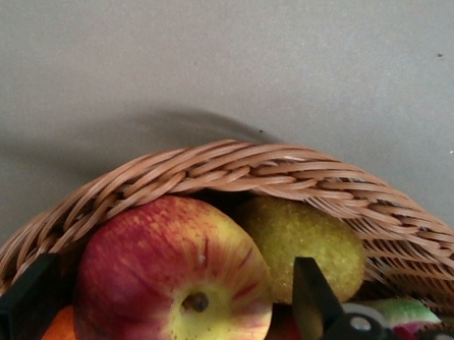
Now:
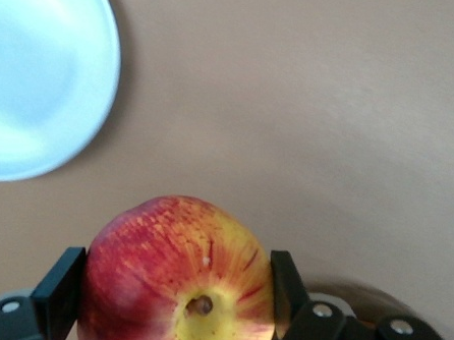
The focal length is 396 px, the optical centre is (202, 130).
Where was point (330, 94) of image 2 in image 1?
out of view
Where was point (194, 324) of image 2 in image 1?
moved
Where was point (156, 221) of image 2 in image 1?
moved
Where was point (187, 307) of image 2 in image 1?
moved
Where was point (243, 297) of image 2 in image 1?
moved
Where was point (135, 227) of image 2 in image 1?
moved
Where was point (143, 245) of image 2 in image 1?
moved
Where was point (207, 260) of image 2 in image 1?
moved
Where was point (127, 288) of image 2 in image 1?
moved
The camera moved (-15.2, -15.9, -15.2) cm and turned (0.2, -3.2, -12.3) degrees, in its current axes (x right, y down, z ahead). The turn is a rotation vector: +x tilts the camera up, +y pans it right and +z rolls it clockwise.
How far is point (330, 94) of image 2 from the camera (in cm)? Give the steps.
In image 1: out of view, so can't triangulate
Depth by eye ~ 32.1 cm
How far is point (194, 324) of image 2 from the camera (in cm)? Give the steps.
In image 1: it moved, so can't triangulate
Depth by eye ~ 12.4 cm
